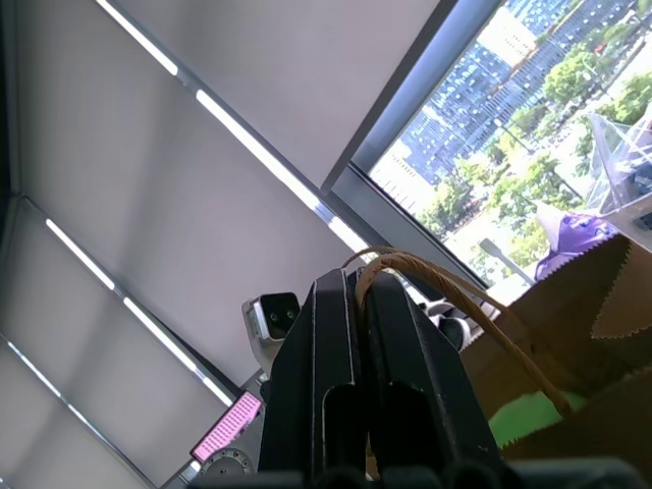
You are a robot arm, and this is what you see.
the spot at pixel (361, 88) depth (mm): 945
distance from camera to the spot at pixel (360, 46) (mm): 891
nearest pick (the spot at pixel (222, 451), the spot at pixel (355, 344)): spot at pixel (355, 344)
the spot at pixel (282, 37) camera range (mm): 973
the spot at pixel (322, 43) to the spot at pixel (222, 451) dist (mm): 884
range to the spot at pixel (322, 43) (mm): 932
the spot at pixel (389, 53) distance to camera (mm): 870
